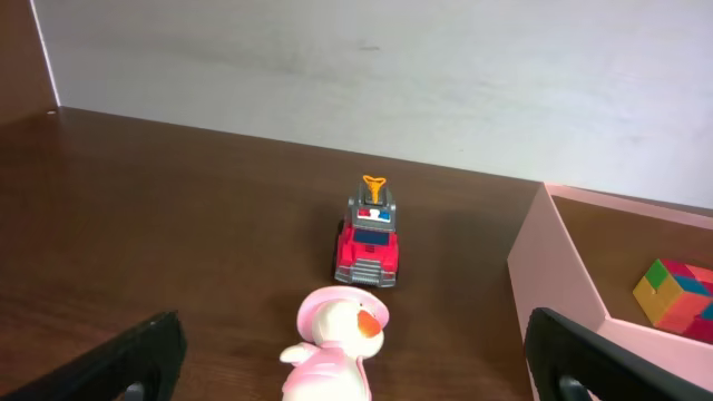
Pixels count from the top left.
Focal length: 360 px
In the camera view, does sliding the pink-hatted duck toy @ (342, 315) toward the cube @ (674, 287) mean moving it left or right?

right

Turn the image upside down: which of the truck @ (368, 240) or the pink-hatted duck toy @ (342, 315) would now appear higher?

the pink-hatted duck toy

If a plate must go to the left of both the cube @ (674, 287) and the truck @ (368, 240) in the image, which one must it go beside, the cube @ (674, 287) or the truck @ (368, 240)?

the truck

